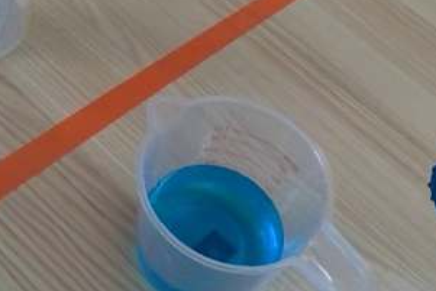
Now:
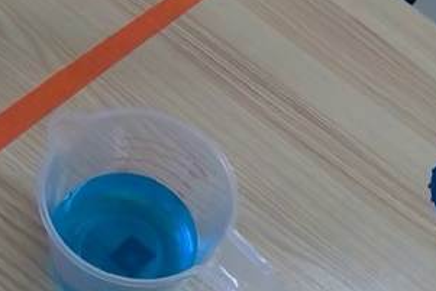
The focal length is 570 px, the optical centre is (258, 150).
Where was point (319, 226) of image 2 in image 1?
[403, 236]
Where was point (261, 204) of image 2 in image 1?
[344, 210]
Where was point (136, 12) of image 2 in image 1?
[223, 13]
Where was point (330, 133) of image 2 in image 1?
[415, 143]
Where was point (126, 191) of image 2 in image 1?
[213, 184]
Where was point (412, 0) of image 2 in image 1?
out of view
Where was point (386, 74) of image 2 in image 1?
out of view
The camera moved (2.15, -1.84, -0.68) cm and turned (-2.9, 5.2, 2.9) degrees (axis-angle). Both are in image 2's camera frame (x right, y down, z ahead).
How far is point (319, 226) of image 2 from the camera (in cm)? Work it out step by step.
In image 1: (403, 236)
Lens distortion: small
With the camera's turn undone = (403, 236) rotated by (2.9, -5.2, -2.9) degrees = (352, 199)
Parallax in x = 352 - 319 = 33 px
Pixels from centre = 352 - 258 = 94 px
Depth = (focal length × move right - pixels from centre × move ahead) / parallax = (570 × 2.15 - 94 × (-0.68)) / 33 = (1225.5 - (-63.92)) / 33 = 1289.42 / 33 = 39.1 cm
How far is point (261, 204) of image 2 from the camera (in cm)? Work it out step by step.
In image 1: (344, 210)
Lens distortion: small
With the camera's turn undone = (344, 210) rotated by (2.9, -5.2, -2.9) degrees = (294, 177)
Parallax in x = 294 - 261 = 33 px
Pixels from centre = 294 - 258 = 36 px
Depth = (focal length × move right - pixels from centre × move ahead) / parallax = (570 × 2.15 - 36 × (-0.68)) / 33 = (1225.5 - (-24.48)) / 33 = 1249.98 / 33 = 37.9 cm
